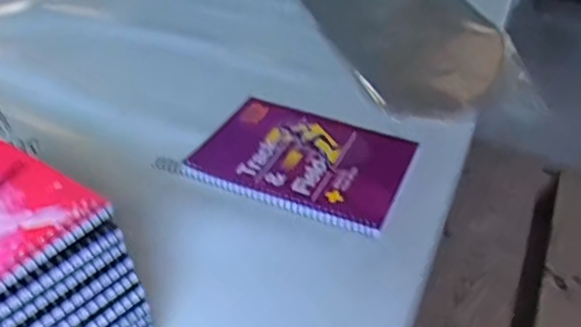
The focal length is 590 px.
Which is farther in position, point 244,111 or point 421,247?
point 244,111

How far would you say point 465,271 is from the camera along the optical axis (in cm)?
125.5

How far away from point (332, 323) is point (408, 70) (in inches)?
28.78

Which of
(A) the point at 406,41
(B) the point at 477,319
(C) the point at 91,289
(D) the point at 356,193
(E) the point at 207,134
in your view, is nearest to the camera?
(C) the point at 91,289

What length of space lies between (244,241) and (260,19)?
1.309ft

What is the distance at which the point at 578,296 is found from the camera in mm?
1223

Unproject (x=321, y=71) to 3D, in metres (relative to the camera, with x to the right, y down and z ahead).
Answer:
(0.038, -0.111, 0.723)

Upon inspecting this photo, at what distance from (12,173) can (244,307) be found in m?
0.189

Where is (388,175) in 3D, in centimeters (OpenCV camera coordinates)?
(9.1, 1.1, 55.5)

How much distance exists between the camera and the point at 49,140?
0.596 meters

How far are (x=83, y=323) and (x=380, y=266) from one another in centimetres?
24.1

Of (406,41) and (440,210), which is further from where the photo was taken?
(406,41)

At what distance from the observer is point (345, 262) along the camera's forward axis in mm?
489

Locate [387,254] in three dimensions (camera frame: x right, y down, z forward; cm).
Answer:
(8.0, 7.5, 49.2)

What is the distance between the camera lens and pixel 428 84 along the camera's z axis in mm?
1064

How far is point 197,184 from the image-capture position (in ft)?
1.768

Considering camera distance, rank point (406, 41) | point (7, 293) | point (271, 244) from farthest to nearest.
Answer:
point (406, 41) → point (271, 244) → point (7, 293)

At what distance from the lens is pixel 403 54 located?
1089 mm

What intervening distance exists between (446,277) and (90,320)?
40.48 inches

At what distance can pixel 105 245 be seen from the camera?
0.347 metres

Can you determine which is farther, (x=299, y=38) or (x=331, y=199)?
(x=299, y=38)

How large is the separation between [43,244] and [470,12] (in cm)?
87.4

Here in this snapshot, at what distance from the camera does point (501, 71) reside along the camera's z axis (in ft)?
2.836
